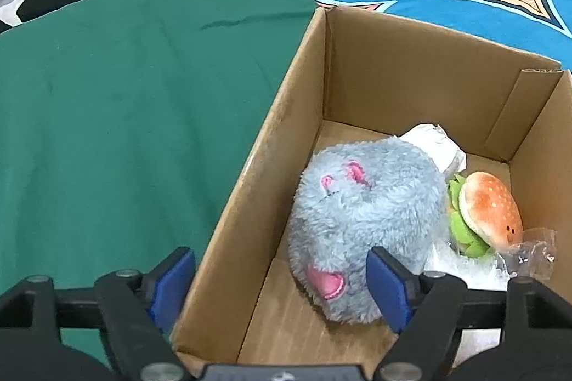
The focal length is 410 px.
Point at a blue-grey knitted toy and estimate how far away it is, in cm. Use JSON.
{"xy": [379, 193], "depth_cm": 17.5}
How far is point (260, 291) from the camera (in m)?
0.207
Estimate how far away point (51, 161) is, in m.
0.301
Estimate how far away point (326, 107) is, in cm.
27.3
